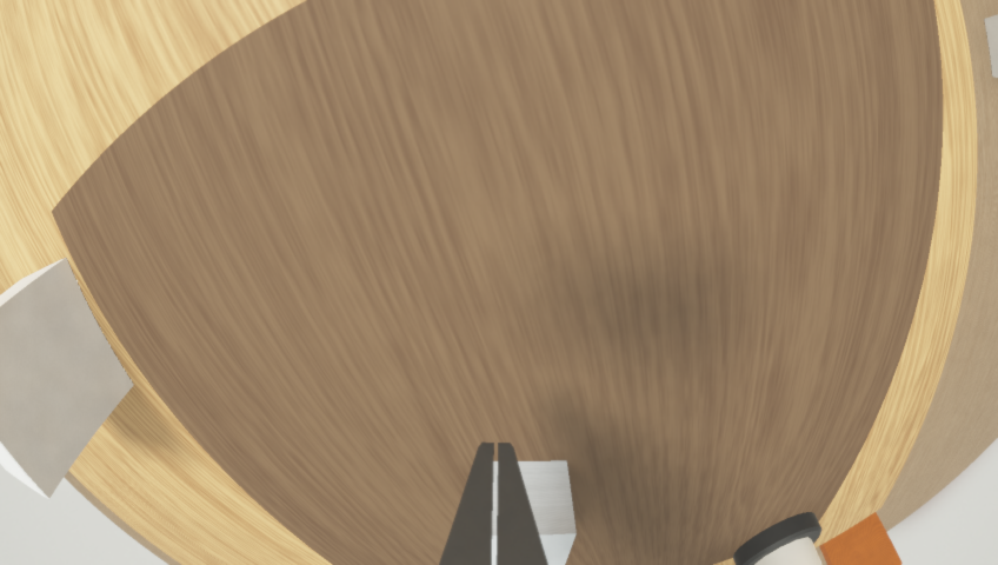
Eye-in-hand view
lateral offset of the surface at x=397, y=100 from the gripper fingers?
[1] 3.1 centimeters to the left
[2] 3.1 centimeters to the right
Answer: [1] 3.1 centimeters to the left
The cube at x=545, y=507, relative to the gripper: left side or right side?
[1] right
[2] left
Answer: [1] right
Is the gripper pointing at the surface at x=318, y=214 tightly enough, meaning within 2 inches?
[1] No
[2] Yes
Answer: [1] No
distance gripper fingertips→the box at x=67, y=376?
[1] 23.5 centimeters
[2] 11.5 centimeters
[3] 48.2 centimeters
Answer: [1] 23.5 centimeters
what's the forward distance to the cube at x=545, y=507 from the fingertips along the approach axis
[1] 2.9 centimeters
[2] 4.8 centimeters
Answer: [1] 2.9 centimeters
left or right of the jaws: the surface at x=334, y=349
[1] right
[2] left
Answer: [2] left
